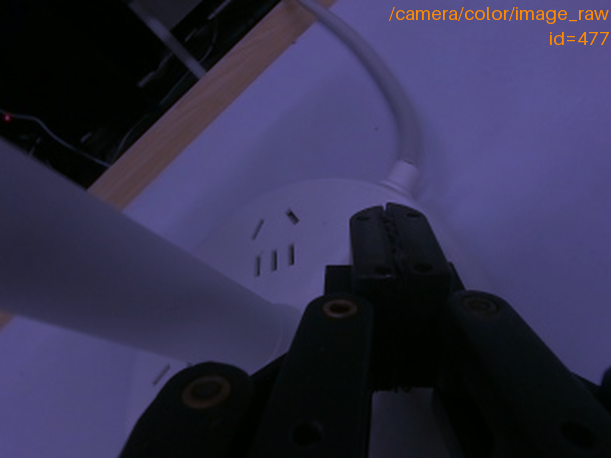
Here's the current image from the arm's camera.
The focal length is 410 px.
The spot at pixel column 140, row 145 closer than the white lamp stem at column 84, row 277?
no

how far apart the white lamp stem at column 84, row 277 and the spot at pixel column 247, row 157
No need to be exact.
Around 0.15m, point to point.

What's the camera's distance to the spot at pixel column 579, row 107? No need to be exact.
The camera is 0.13m from the spot at pixel column 579, row 107.

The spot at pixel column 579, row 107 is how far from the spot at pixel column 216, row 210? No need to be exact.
Straight line: 0.16m.

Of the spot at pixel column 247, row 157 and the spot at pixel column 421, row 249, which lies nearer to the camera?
It's the spot at pixel column 421, row 249.

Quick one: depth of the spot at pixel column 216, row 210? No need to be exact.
The spot at pixel column 216, row 210 sits about 0.21m away.

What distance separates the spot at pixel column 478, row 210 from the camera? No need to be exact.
0.13m from the camera.

